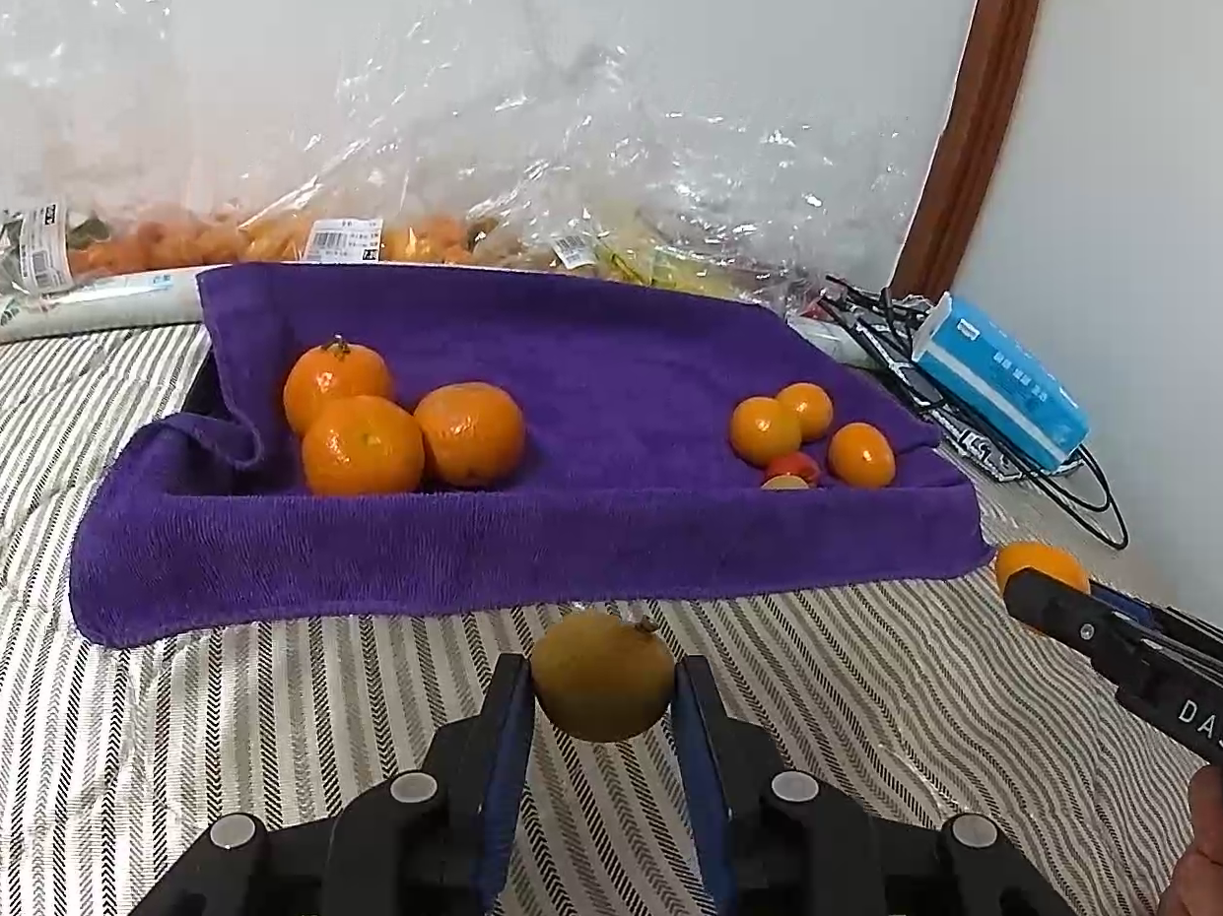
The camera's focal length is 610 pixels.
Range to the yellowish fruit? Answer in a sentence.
The camera is separated from the yellowish fruit by 0.110m.

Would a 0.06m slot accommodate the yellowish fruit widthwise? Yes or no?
yes

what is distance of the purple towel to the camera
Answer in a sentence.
The z-distance from the camera to the purple towel is 0.308m.

